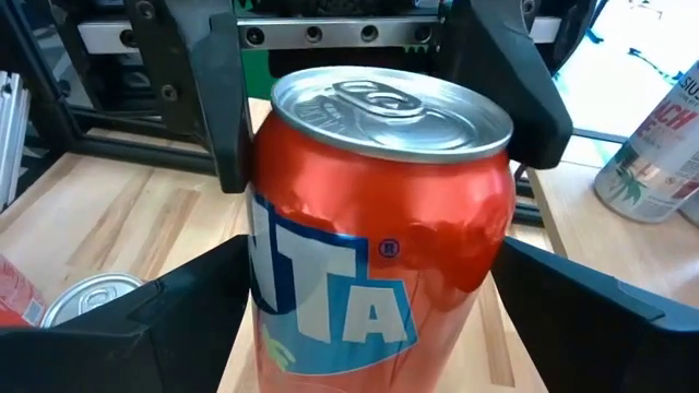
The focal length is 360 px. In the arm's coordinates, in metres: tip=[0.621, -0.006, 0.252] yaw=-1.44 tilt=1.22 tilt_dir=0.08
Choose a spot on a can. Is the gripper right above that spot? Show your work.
Can: at (382, 190)
Where the gripper would land: (381, 253)
Gap right in the image ≈ -0.010 m
Gap up in the image ≈ -0.021 m (measured parallel to the ground, though from here the point appears above the landing spot)
Image right, in the arm's axes = (cos(yaw), sin(yaw)) = (cos(-1.44), sin(-1.44)) = (0.130, -0.991)
Image up, in the arm's axes = (-sin(yaw), cos(yaw)) = (0.991, 0.130)
Move = gap right · image right + gap up · image up = -0.010 · (0.130, -0.991) + (-0.021) · (0.991, 0.130) = (-0.022, 0.007) m
Goal = tip + move = (0.621, -0.006) + (-0.022, 0.007) = (0.599, 0.001) m
Length of the move = √((-0.022)² + 0.007²) = 0.023 m
Lined up (within 0.02 m)? 0.023 ≥ 0.02, so no
